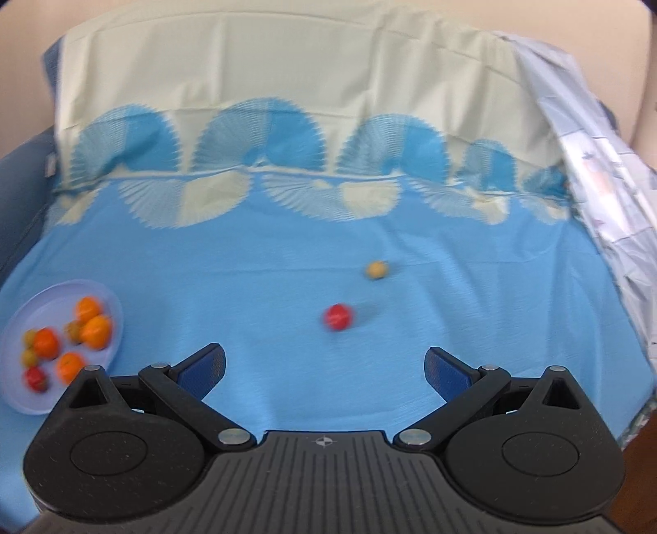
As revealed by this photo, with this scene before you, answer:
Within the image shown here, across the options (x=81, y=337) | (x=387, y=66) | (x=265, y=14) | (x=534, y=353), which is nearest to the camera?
(x=81, y=337)

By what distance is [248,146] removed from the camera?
55.1cm

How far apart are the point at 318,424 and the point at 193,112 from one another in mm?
560

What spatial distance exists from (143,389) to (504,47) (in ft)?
3.056

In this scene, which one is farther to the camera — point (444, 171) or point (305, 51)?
point (444, 171)

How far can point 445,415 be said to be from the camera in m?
0.065

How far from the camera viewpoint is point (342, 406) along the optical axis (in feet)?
0.879

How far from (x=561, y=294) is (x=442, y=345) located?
28.4 cm

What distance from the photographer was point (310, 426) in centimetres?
24.9

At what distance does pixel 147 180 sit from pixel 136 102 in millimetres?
170

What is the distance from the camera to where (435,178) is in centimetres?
63.8

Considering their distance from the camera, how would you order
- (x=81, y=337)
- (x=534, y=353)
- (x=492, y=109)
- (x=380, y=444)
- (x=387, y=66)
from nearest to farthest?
(x=380, y=444) → (x=81, y=337) → (x=534, y=353) → (x=387, y=66) → (x=492, y=109)

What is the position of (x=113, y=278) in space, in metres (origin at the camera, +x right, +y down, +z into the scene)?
(-0.293, 0.004, 0.352)

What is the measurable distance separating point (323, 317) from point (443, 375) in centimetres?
24.4

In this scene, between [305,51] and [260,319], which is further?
[305,51]

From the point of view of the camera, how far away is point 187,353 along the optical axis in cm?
29.1

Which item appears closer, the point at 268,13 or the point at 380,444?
the point at 380,444

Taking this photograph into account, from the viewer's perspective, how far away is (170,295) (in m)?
0.346

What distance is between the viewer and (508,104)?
1.998 ft

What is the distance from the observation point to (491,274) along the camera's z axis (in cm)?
43.4

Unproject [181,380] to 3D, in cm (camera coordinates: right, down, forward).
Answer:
(-4.8, 3.5, 9.0)

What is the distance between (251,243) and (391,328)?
231 mm

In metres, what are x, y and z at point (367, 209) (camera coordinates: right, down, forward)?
(0.073, -0.116, 0.529)
